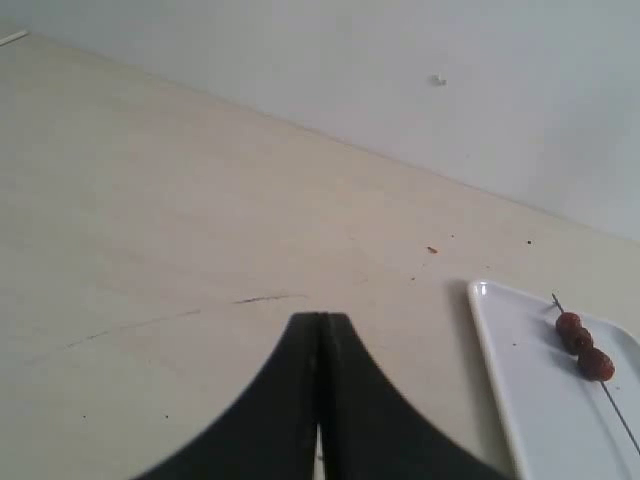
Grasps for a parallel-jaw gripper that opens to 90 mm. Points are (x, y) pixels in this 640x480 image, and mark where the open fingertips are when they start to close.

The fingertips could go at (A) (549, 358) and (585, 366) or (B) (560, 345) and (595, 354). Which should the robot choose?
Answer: B

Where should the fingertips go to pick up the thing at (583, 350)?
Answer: [[554, 313], [608, 392]]

